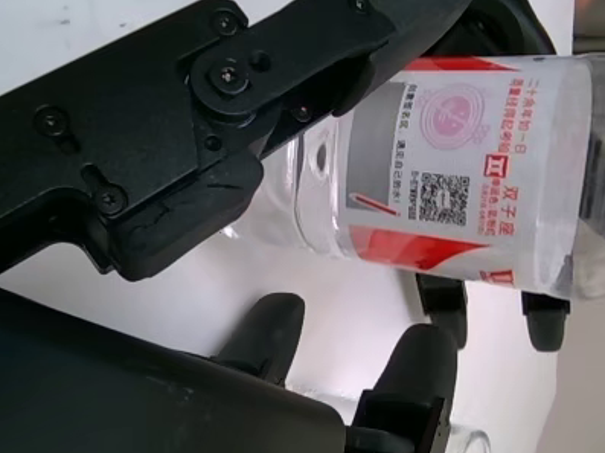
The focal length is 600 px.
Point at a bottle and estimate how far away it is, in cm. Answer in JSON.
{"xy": [569, 179], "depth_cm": 11.2}
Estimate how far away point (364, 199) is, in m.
0.131
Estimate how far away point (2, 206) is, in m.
0.065
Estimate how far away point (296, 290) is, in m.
0.255
